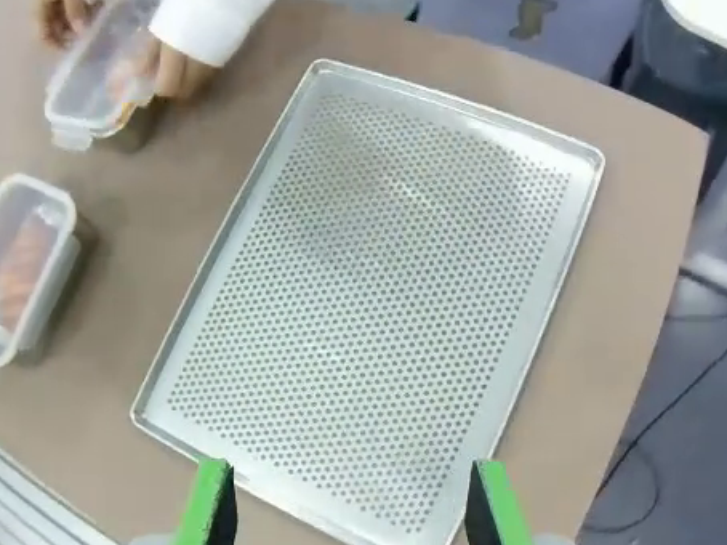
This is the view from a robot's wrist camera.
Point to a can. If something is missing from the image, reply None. None
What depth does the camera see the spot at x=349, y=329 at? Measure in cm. 50.1
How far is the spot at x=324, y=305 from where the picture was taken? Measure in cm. 51.1
